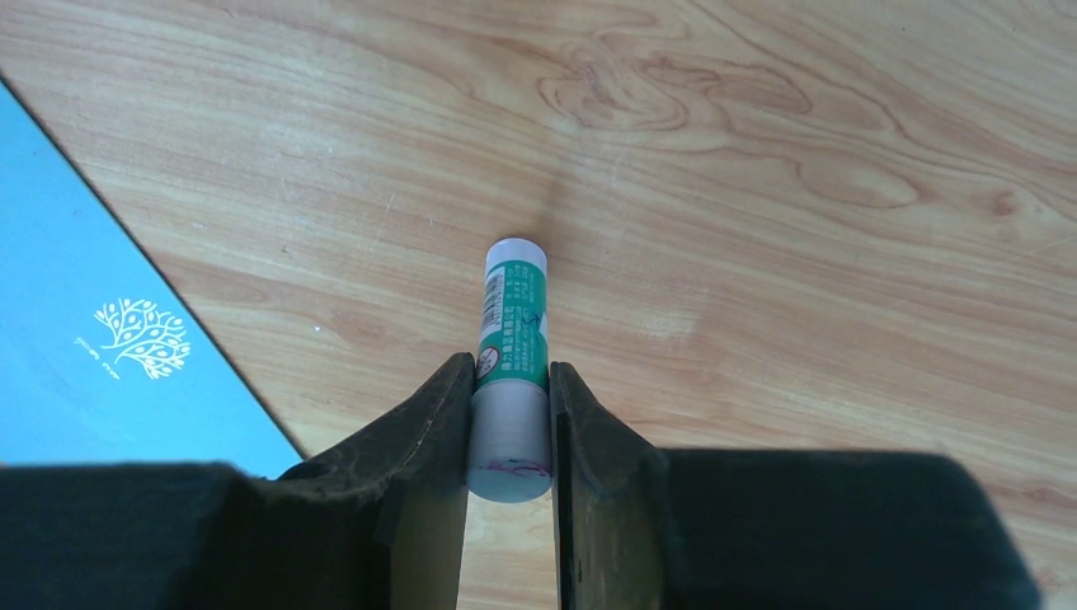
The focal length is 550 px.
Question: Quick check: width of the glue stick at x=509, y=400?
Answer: Roughly 2 cm.

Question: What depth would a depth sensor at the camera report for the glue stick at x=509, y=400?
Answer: Roughly 13 cm.

